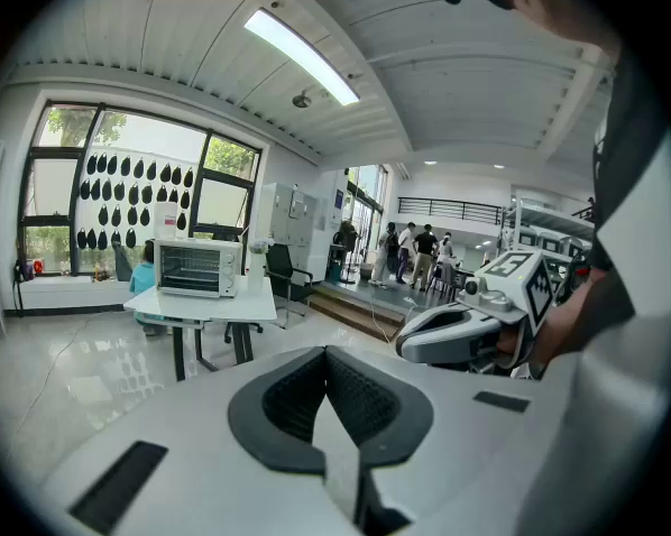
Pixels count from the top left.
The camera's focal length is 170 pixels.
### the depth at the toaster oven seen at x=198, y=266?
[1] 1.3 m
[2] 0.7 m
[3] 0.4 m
2

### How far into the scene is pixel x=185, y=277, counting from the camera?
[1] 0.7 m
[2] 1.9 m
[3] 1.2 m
1

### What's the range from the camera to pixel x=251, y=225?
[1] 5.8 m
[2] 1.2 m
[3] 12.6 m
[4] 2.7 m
4

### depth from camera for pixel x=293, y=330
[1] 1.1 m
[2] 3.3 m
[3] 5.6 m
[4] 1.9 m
4

